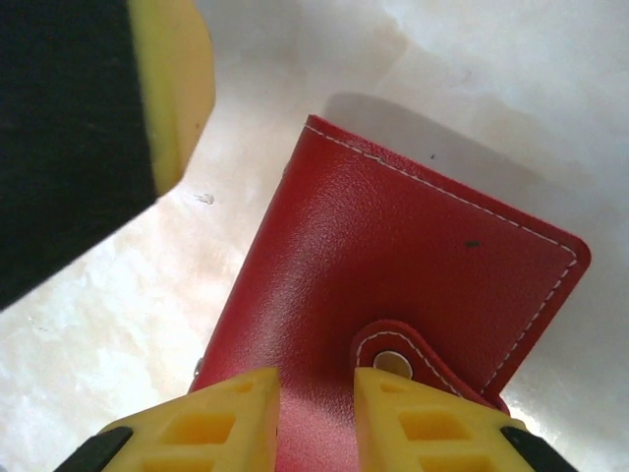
The distance separating the red card holder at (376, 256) from the fingertips is 35 millimetres.
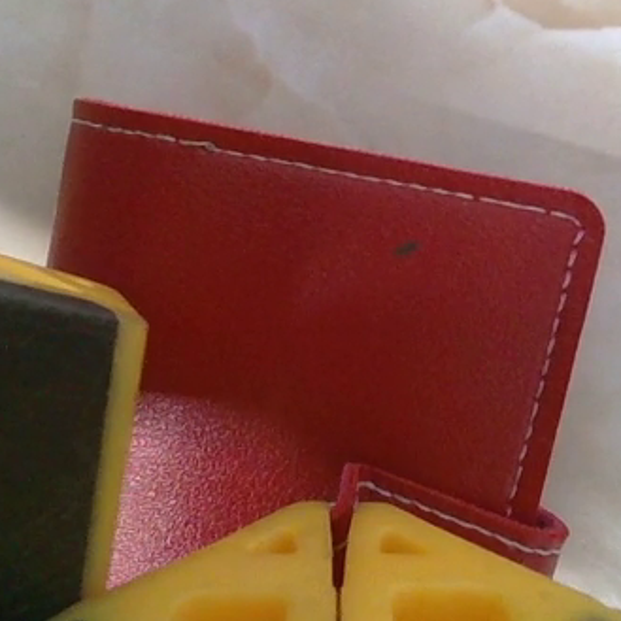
The distance separating the red card holder at (355, 310) from the fingertips is 30 millimetres.
